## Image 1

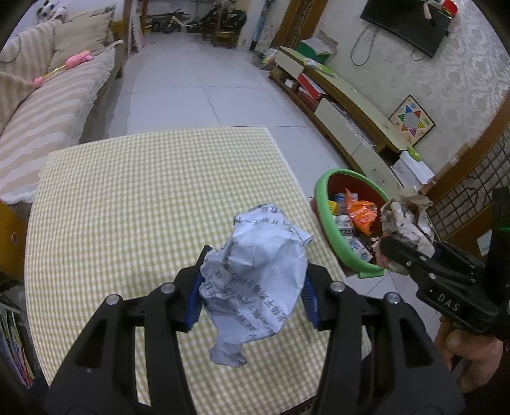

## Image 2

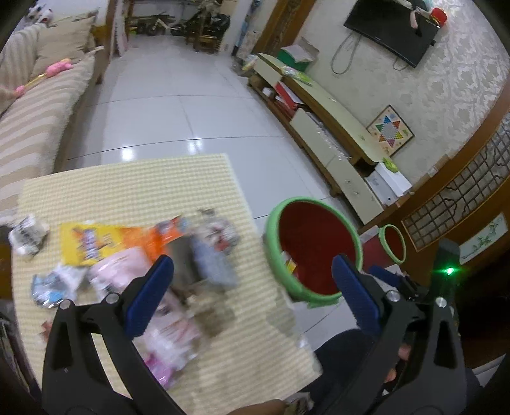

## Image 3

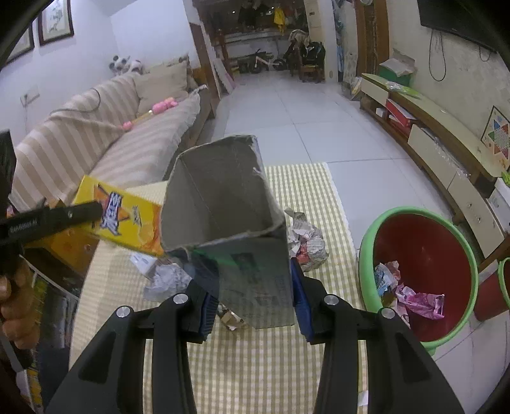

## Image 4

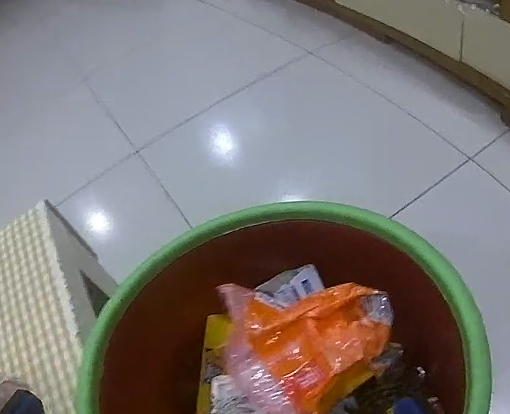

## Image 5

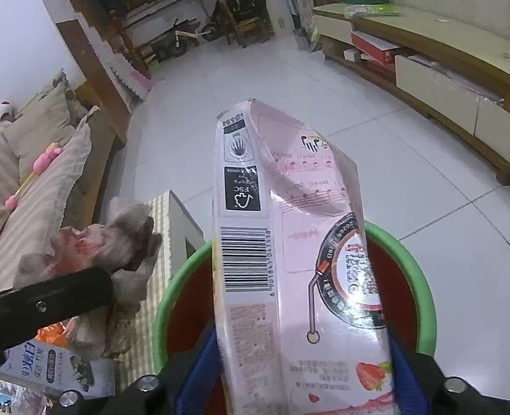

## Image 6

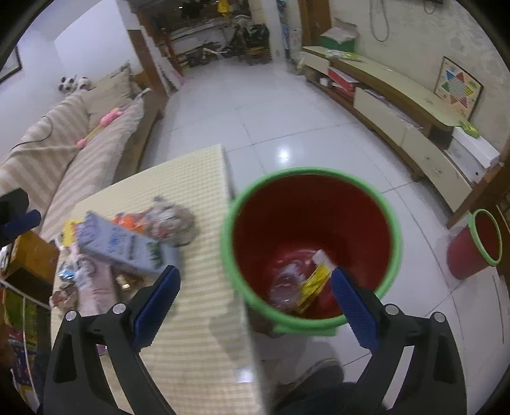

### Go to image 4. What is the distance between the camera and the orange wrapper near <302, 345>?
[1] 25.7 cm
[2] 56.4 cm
[1]

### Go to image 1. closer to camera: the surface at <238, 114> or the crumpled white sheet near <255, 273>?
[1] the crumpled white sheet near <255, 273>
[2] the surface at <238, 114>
[1]

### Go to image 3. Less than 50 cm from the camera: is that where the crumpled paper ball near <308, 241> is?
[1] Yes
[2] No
[1]

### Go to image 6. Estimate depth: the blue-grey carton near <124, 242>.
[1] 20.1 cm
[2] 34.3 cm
[1]

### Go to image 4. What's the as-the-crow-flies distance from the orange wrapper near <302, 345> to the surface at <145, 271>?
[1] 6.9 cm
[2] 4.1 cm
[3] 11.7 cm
[3]

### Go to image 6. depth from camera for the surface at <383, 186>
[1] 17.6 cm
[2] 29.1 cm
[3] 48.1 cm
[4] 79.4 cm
[4]

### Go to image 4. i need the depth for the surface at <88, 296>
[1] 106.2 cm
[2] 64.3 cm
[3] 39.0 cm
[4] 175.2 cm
[3]

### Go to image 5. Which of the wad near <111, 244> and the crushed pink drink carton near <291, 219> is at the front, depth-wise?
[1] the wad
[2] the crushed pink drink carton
[2]

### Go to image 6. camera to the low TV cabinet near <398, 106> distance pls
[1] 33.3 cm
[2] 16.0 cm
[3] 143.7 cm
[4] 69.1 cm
[4]

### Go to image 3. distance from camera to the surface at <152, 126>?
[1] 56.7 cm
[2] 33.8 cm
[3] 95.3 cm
[3]

